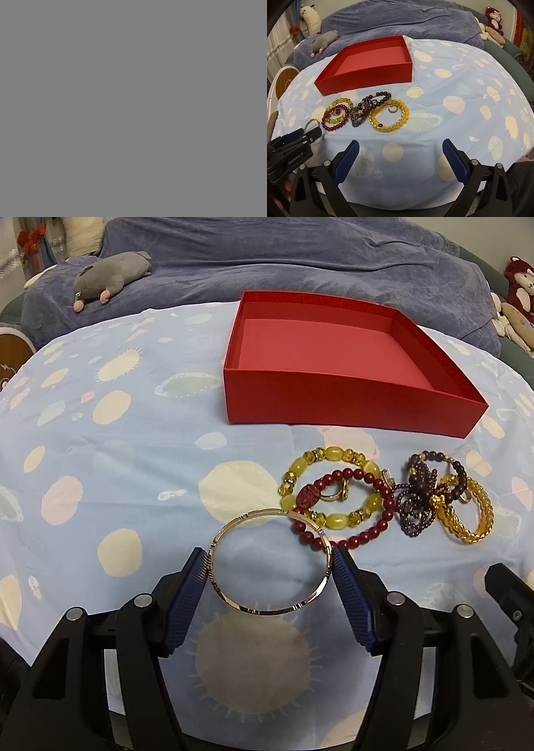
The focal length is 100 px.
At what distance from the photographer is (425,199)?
0.323 ft

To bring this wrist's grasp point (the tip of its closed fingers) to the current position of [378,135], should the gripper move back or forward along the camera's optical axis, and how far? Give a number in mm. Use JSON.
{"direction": "forward", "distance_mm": 28}

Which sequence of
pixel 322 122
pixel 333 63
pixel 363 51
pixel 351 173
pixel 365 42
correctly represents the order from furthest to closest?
1. pixel 363 51
2. pixel 365 42
3. pixel 333 63
4. pixel 322 122
5. pixel 351 173

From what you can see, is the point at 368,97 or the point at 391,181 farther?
the point at 368,97

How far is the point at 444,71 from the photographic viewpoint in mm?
242

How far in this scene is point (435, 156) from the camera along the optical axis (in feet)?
0.434

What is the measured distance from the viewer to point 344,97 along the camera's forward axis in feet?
0.690

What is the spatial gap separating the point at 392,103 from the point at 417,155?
99 mm

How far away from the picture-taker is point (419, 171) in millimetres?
123

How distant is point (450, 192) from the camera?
0.099m

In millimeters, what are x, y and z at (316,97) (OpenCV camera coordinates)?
(-250, -45, 227)

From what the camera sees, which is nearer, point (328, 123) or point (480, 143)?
point (480, 143)

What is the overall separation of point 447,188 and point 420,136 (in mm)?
90

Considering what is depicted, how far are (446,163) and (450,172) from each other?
0.048 ft

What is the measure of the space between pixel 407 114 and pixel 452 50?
1.192 feet

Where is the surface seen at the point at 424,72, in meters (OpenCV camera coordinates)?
(0.057, -0.098, 0.238)

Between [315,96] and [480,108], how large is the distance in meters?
0.426

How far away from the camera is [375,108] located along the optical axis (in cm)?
18.1

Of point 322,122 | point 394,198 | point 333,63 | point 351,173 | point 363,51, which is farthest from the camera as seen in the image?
point 363,51

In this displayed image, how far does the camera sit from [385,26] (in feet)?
2.899

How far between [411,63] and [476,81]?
0.191m

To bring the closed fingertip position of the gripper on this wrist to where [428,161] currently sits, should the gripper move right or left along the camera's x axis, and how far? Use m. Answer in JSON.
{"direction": "right", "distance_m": 0.038}

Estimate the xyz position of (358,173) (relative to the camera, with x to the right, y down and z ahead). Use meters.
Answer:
(-0.062, 0.089, 0.124)

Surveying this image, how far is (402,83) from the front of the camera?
0.218 meters

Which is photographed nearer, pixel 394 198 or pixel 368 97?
pixel 394 198

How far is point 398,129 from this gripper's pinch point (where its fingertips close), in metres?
0.033

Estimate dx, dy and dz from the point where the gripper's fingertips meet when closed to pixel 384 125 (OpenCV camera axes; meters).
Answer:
(-0.028, -0.015, 0.035)
